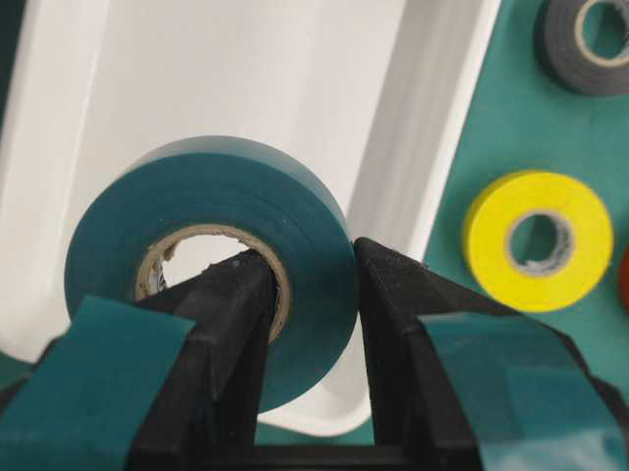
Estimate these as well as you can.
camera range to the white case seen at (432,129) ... 12.7 in
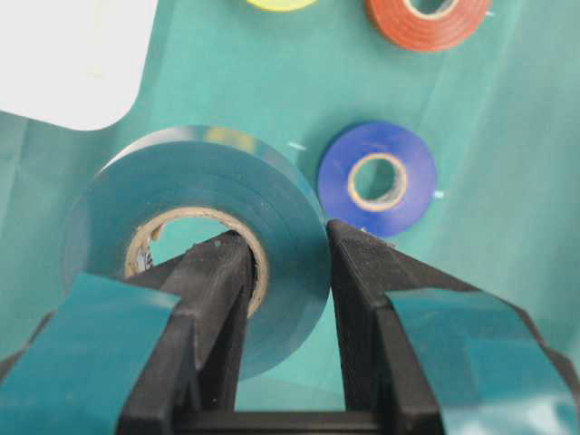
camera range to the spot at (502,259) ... 16.1 in
